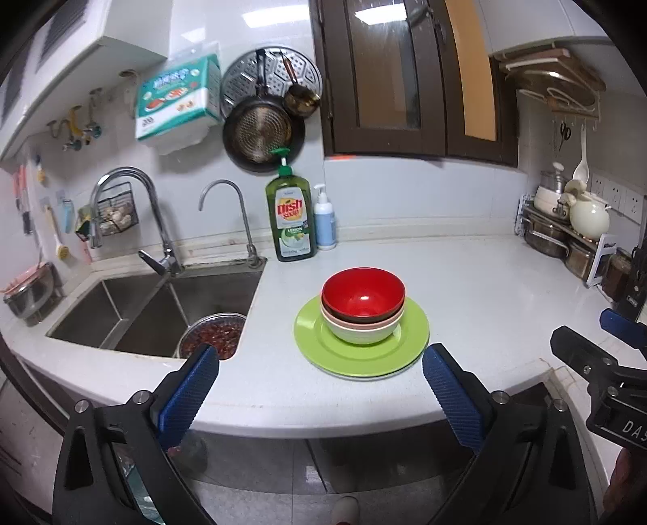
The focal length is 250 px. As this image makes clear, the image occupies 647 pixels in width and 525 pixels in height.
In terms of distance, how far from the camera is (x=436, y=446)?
1.260ft

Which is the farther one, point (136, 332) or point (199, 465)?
point (136, 332)

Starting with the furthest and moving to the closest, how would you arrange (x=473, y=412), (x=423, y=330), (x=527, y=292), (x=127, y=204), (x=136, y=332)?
(x=127, y=204) > (x=136, y=332) > (x=527, y=292) > (x=423, y=330) > (x=473, y=412)

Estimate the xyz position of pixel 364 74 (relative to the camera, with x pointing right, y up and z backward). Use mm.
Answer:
(132, 599, -558)

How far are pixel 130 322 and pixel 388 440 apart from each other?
64.0cm

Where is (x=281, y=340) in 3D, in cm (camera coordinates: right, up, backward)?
(-6.5, -11.2, -40.5)

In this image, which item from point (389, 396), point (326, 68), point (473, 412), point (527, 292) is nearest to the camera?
point (473, 412)

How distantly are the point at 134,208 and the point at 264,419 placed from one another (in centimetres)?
81.2

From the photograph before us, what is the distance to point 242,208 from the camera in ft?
1.99

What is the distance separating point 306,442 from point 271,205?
51.1cm

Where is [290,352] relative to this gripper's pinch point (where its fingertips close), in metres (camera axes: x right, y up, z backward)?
(-0.048, -0.090, -0.250)

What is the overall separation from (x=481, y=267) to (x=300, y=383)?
1.735ft

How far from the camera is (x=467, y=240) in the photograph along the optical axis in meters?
0.70

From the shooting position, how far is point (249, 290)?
688 mm

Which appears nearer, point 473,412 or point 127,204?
point 473,412

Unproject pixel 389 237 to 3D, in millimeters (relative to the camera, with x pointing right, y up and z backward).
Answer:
(212, 114, -737)

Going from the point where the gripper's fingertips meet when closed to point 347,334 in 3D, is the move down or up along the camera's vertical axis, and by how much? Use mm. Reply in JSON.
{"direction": "down", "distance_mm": 47}

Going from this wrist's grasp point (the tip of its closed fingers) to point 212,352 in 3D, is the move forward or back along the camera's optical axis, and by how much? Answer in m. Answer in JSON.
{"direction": "back", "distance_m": 0.030}

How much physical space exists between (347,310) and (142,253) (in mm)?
600

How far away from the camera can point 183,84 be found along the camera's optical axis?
416mm

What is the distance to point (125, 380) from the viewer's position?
0.31 meters

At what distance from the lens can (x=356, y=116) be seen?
0.62 m

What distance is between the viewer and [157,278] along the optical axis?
0.72 metres

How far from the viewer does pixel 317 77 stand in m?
0.51

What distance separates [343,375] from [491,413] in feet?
0.89

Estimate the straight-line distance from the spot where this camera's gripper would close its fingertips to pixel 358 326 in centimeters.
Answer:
19.7

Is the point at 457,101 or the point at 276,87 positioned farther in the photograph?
the point at 457,101
